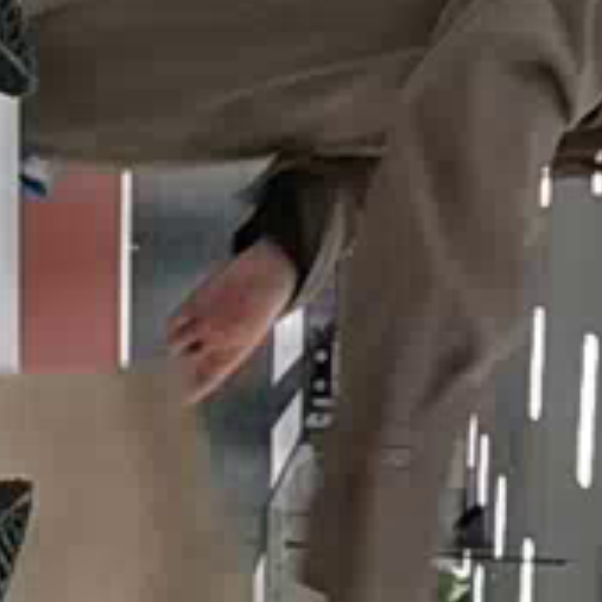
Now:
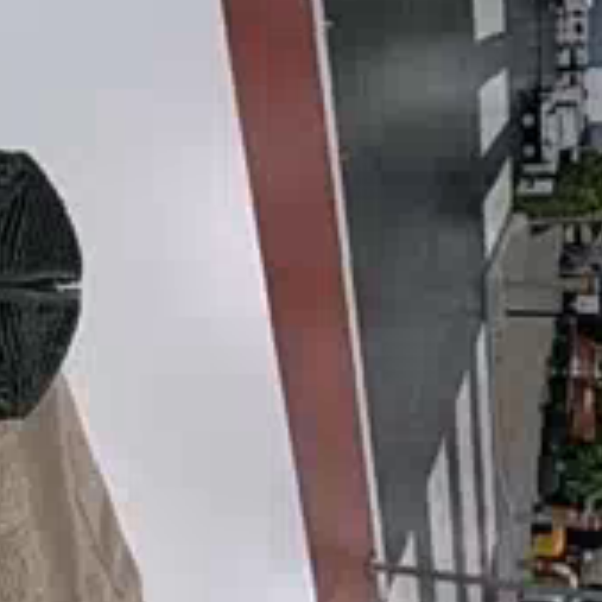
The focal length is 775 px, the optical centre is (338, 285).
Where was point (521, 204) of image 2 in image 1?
[310, 436]
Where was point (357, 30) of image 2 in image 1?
[162, 257]
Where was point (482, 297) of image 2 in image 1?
[264, 526]
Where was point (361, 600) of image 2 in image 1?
out of view
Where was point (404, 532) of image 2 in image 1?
out of view
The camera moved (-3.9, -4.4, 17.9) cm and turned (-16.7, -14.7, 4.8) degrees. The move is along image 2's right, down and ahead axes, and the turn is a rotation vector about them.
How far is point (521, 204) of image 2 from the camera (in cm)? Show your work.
Same point in image 1: (310, 436)
Lens distortion: small
With the camera's turn undone = (310, 436) rotated by (16.7, 14.7, -4.8) degrees = (515, 201)
Parallax in x = 515 - 521 = -6 px, too small to triangulate
Estimated depth ≈ 857.6 cm
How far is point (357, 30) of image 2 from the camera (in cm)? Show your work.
Same point in image 1: (162, 257)
Lens distortion: small
With the camera's turn undone = (162, 257) rotated by (16.7, 14.7, -4.8) degrees = (350, 32)
Parallax in x = 350 - 357 = -7 px, too small to triangulate
Estimated depth ≈ 345.5 cm
